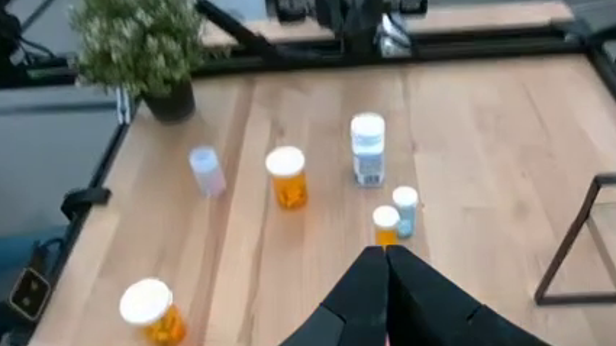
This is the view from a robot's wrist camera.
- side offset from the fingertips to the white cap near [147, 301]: 18 cm to the left
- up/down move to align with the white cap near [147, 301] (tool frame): 19 cm down
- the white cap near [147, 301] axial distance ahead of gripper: 26 cm
